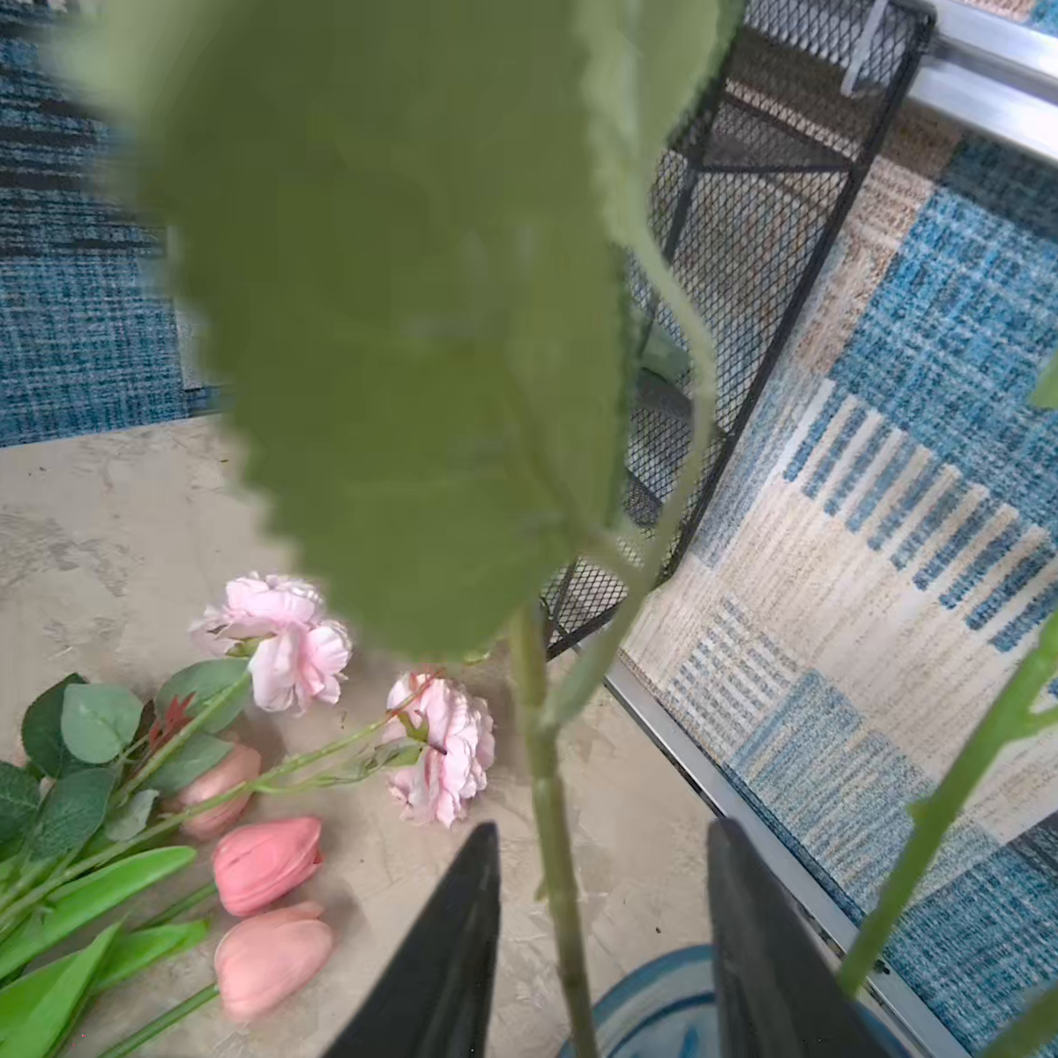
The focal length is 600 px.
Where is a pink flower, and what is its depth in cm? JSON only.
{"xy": [272, 953], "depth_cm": 25.6}
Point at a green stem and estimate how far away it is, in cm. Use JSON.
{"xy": [207, 994], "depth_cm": 25.8}
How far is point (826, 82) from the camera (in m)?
0.25
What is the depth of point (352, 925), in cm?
29.6
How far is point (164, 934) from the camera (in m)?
0.25
